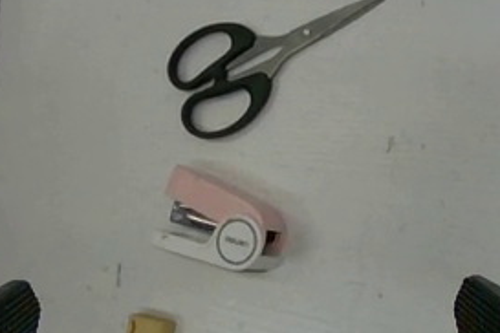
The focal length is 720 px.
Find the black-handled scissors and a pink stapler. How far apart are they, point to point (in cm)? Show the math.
Black-handled scissors: pixel (248, 46), depth ≈ 35.9 cm
Pink stapler: pixel (228, 229), depth ≈ 33.0 cm
Difference in the image plane ≈ 9.0 cm
Depth difference = 35.9 - 33.0 = 2.9 cm
Total distance = √(difference in the image plane² + depth difference²) = √(9.0² + 2.9²) = 9.5 cm
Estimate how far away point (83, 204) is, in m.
0.405
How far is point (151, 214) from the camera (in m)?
0.383
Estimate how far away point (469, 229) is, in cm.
30.4
